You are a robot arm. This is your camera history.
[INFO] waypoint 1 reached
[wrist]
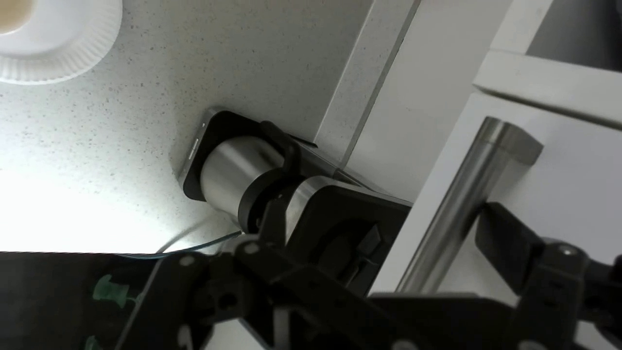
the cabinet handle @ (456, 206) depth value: 16.0 cm
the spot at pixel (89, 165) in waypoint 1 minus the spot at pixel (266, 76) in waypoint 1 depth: -11.7 cm
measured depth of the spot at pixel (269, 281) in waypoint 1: 9.6 cm
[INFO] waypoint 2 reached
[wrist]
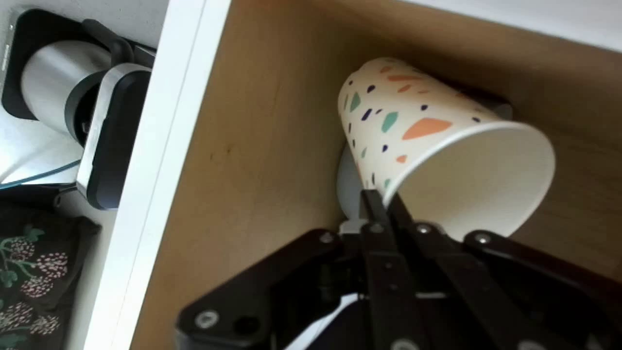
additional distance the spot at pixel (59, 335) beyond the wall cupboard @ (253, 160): 75.1 cm
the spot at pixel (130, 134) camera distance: 40.0 cm
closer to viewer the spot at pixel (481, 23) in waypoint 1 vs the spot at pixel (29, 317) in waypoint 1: the spot at pixel (481, 23) in waypoint 1
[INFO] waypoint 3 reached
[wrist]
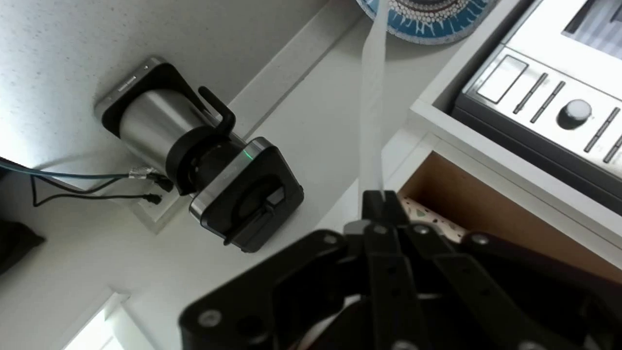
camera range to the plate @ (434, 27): 89.3 cm
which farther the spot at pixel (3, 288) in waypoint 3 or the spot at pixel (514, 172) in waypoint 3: the spot at pixel (3, 288) in waypoint 3
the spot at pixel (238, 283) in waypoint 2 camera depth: 9.8 cm
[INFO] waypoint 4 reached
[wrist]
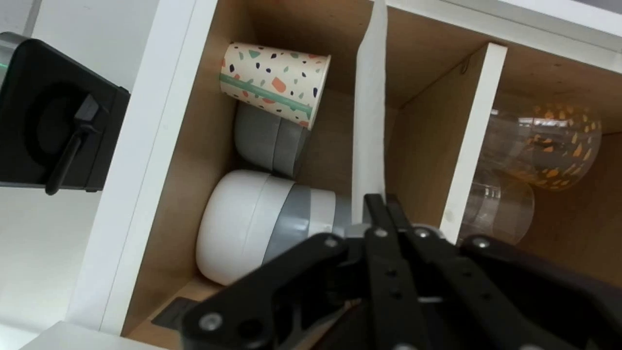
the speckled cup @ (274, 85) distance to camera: 37.9 cm
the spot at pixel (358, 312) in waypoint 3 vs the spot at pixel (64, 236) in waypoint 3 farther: the spot at pixel (64, 236) in waypoint 3
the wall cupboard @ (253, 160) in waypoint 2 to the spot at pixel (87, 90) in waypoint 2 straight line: 34.5 cm
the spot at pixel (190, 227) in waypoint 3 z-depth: 84.1 cm
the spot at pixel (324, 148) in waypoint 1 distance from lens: 77.9 cm
